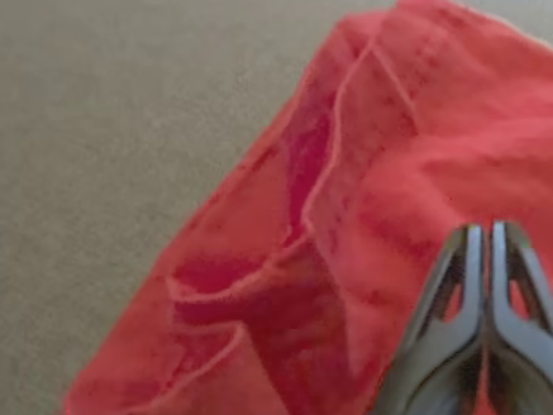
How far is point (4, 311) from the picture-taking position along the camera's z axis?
0.630 ft

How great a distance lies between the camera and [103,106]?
0.805 ft

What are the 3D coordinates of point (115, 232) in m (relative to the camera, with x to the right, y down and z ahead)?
(-0.044, 0.007, 0.204)

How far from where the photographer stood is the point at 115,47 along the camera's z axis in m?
0.27

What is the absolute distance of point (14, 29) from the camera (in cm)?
28.9

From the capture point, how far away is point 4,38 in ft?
0.94

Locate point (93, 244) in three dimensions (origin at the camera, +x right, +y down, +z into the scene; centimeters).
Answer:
(-5.0, 1.0, 20.2)

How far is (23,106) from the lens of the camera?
25.2 centimetres

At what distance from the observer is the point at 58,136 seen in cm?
23.7

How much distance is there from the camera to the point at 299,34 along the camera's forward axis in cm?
26.7

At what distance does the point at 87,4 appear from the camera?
0.30 meters

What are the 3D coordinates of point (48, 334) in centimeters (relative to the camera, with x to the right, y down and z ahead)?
(-5.6, 3.2, 18.5)
